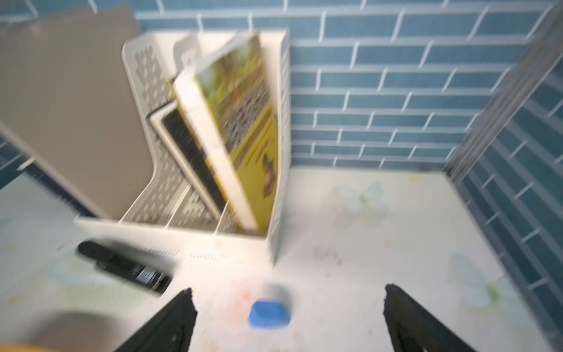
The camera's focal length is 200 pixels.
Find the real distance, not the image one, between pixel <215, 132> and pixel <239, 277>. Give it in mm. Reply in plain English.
Around 242 mm, point to point.
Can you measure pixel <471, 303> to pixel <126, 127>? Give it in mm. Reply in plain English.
About 644 mm, straight-line.
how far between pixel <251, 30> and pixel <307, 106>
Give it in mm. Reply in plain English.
Close to 174 mm.
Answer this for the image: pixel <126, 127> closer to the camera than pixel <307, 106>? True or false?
True.
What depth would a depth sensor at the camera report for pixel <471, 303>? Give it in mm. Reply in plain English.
Approximately 320 mm.
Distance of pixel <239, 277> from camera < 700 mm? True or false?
True.
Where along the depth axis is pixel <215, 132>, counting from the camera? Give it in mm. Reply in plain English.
Pixel <215, 132> sits about 230 mm away.
